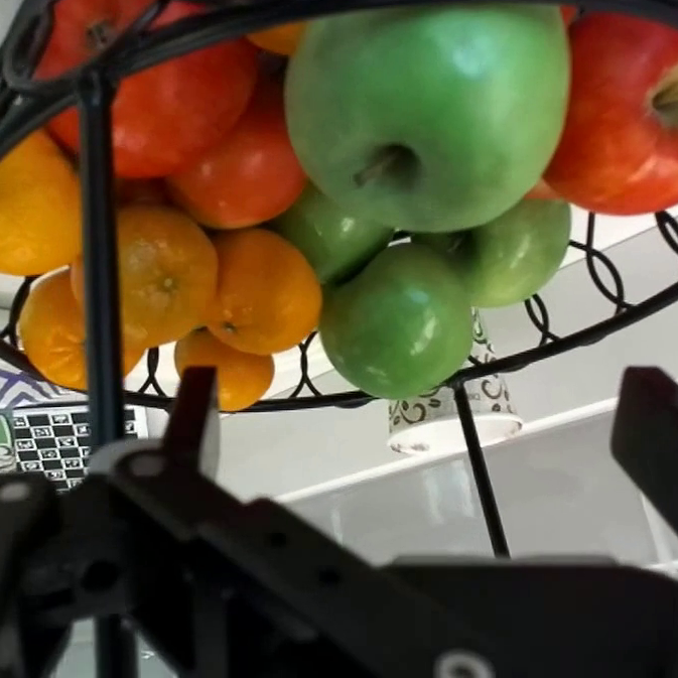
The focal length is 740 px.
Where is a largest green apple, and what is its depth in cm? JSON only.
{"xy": [428, 85], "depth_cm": 16.3}
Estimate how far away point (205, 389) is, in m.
0.143
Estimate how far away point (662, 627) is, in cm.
8.3
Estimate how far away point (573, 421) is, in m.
0.518
